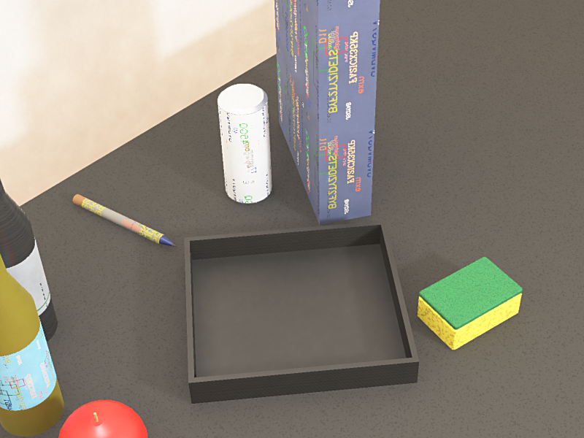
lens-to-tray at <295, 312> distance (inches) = 40
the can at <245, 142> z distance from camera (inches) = 43
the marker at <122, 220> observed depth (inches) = 44
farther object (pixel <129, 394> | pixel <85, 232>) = pixel <85, 232>
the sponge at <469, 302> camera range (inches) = 39
